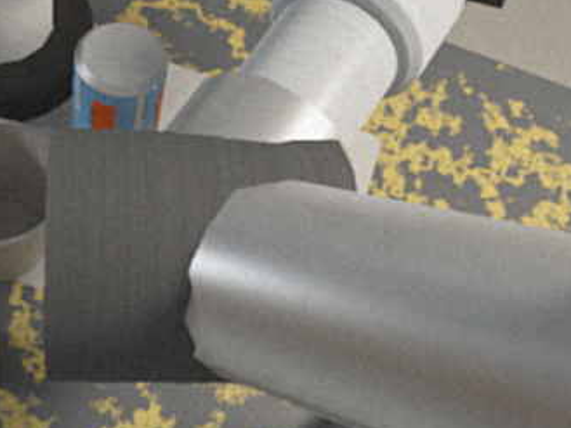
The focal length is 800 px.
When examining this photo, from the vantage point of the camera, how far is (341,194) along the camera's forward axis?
0.29 meters

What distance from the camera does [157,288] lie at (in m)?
0.28

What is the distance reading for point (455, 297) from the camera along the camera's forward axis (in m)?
0.24

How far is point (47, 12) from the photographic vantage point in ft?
1.78

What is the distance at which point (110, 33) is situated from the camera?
44.6cm
